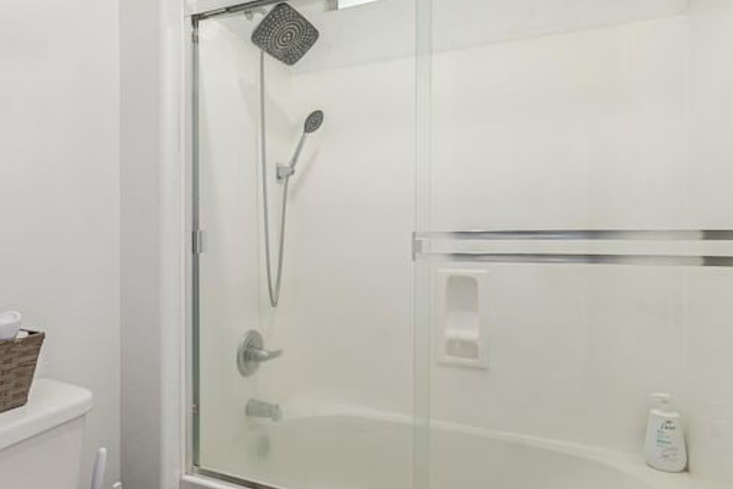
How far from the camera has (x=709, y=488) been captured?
113 cm

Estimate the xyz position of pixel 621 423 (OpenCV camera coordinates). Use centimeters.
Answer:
(72, 51, 137)

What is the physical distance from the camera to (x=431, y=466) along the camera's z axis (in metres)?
1.27

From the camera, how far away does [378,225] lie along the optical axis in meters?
1.53

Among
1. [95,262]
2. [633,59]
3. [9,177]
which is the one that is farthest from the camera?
[633,59]

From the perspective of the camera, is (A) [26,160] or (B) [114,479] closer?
(A) [26,160]

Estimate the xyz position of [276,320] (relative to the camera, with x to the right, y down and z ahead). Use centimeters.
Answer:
(-29, 24, 144)

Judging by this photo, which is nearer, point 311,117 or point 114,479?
point 114,479

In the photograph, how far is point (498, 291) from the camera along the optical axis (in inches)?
57.0

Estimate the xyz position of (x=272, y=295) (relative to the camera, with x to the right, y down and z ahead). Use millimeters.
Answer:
(-299, 160, 1442)

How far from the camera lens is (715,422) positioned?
1154 millimetres

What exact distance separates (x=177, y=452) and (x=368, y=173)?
3.24 feet

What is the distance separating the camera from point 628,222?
1282 mm

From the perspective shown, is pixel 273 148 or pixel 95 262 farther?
pixel 273 148

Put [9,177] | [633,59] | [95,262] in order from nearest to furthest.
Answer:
1. [9,177]
2. [95,262]
3. [633,59]

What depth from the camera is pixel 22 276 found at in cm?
95

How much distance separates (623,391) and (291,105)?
1285mm

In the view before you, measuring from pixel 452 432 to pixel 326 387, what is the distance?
0.41 metres

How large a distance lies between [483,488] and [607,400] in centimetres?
44

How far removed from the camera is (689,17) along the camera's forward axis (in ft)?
4.20

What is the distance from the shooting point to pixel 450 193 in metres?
1.44

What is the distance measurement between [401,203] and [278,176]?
40 centimetres

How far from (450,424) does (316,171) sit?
873 mm
